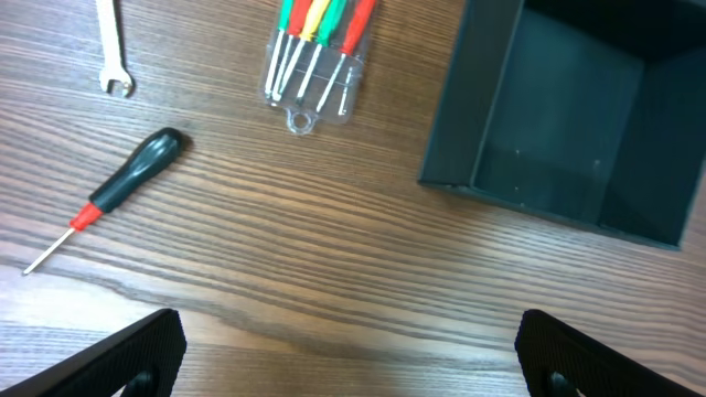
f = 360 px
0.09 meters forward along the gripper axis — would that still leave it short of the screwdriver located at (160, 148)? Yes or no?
yes
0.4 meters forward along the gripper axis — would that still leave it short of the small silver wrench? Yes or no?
no
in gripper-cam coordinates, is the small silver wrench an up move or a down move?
up
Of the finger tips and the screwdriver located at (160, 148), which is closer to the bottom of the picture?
the finger tips
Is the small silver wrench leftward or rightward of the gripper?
left
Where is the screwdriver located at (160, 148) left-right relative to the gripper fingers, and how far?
left 0.134 meters
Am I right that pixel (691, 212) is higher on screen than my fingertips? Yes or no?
yes
